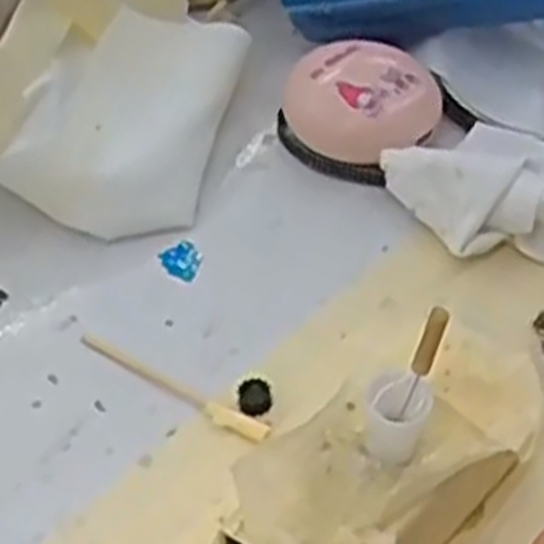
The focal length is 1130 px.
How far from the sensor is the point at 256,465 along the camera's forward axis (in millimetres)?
230

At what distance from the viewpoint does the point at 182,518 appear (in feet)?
0.878

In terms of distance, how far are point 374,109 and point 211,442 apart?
11.8cm

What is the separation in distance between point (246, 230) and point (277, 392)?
0.065 meters

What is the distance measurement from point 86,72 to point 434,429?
16.3 cm

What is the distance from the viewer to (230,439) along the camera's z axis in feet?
0.930

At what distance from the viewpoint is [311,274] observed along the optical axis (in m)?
0.326

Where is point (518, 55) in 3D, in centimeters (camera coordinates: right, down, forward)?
(8.6, -7.6, 39.3)

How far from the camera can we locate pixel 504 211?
0.323 metres

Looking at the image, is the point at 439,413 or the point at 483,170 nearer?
the point at 439,413

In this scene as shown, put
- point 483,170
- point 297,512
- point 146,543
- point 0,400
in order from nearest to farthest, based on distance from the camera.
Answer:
point 297,512
point 146,543
point 0,400
point 483,170

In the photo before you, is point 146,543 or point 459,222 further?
point 459,222

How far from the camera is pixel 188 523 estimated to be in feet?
0.873

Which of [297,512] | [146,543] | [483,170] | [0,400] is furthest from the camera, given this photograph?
[483,170]

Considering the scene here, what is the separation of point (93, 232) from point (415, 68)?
0.112 meters

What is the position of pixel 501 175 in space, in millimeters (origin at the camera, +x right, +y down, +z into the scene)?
(66, -28, 324)

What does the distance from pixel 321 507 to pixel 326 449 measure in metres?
0.016

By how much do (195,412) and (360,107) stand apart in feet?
0.365

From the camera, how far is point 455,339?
10.34 inches

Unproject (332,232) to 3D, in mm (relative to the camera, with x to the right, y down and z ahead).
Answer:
(18, -12, 339)

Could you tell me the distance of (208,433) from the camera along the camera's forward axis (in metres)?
0.285

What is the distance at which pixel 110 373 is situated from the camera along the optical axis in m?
0.300
